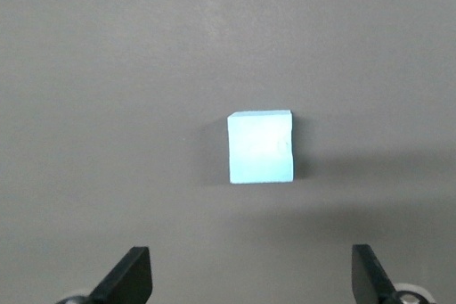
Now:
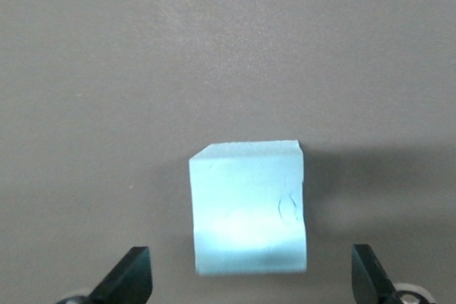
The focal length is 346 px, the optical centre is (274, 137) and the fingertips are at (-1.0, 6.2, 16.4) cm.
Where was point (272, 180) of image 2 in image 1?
[274, 129]
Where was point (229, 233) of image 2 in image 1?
[249, 159]
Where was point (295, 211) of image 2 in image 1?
[287, 147]
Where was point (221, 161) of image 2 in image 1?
[246, 118]
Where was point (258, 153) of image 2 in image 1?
[267, 114]
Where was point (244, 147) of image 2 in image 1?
[257, 113]
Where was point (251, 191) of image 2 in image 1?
[263, 135]
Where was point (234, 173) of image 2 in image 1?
[254, 124]
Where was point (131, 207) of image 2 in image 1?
[183, 153]
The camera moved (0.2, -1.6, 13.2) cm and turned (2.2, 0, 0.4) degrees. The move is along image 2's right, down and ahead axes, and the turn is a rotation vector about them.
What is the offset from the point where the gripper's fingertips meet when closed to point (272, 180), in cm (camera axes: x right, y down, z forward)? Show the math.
Match in image 1: (274, 129)
Lens distortion: small
Corrected for the turn = (274, 129) rotated by (-2.2, 0, -0.4) degrees = (274, 142)
Disparity in y = 142 - 180 = -38 px
Pixels from centre = 142 - 137 = 5 px
Depth = (focal length * move down - pixels from centre * move ahead) / disparity = (346 * (-1.6) - 5 * 13.2) / (-38) = (-553.6 - 66) / (-38) = -619.6 / (-38) = 16.3 cm
Right of the camera = (x - centre x) * depth / focal length = (272 - 274) * 16.3 / 346 = -0.1 cm
Down from the camera = (y - centre y) * depth / focal length = (180 - 137) * 16.3 / 346 = 2.0 cm
Offset = (right, down, depth) - fingertips = (-0.1, 2.0, 16.3) - (-1.0, 6.2, 16.4) = (0.9, -4.2, -0.1) cm
Would closing now pinch that exact spot? no
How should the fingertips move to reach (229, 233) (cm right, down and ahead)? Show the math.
Match in image 1: (249, 159)
Lens distortion: small
Corrected for the turn = (249, 159) rotated by (-2.2, 0, -0.4) degrees = (249, 173)
Disparity in y = 173 - 233 = -60 px
Pixels from centre = 173 - 137 = 36 px
Depth = (focal length * move down - pixels from centre * move ahead) / disparity = (346 * (-1.6) - 36 * 13.2) / (-60) = (-553.6 - 475.2) / (-60) = -1028.8 / (-60) = 17.1 cm
Right of the camera = (x - centre x) * depth / focal length = (229 - 274) * 17.1 / 346 = -2.2 cm
Down from the camera = (y - centre y) * depth / focal length = (233 - 137) * 17.1 / 346 = 4.7 cm
Offset = (right, down, depth) - fingertips = (-2.2, 4.7, 17.1) - (-1.0, 6.2, 16.4) = (-1.2, -1.5, 0.7) cm
Would closing now pinch that exact spot? maybe
